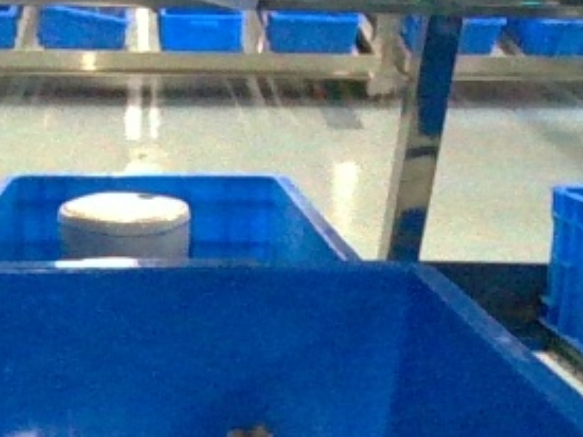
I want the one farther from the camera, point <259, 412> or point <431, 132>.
point <431, 132>
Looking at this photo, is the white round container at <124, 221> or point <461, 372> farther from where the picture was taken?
white round container at <124, 221>
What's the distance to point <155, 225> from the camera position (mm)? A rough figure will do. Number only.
898
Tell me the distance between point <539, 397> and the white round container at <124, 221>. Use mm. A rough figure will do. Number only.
547
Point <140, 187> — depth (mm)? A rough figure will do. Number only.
1014
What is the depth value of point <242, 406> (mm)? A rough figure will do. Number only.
604
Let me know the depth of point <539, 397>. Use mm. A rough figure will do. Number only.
426
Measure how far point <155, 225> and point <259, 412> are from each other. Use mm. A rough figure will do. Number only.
341
